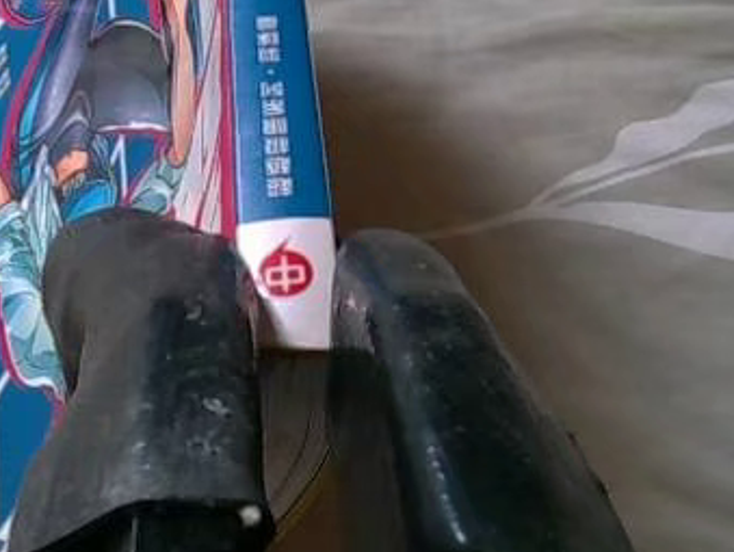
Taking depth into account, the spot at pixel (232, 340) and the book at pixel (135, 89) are 13.1 centimetres apart.
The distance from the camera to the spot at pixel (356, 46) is 26.9 centimetres.
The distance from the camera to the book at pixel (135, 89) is 18.5 centimetres.
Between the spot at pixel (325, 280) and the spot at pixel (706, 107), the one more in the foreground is the spot at pixel (325, 280).
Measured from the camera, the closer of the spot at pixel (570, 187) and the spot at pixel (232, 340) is the spot at pixel (232, 340).
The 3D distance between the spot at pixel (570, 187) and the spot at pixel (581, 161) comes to 1.0 centimetres.
